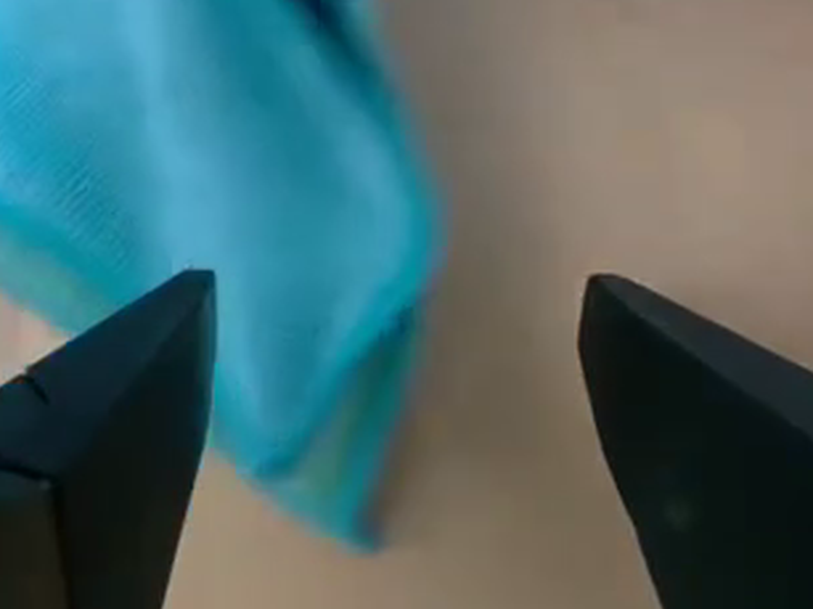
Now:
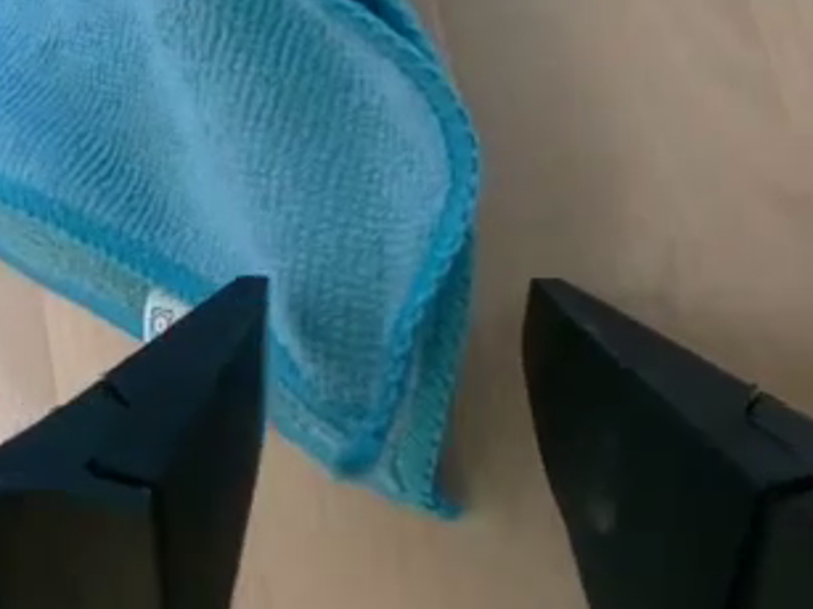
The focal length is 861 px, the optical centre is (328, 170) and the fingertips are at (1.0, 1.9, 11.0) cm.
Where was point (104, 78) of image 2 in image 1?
[102, 120]
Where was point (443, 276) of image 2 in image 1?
[394, 325]
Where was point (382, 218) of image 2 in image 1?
[342, 270]
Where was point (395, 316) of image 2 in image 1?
[344, 364]
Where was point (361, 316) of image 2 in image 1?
[313, 361]
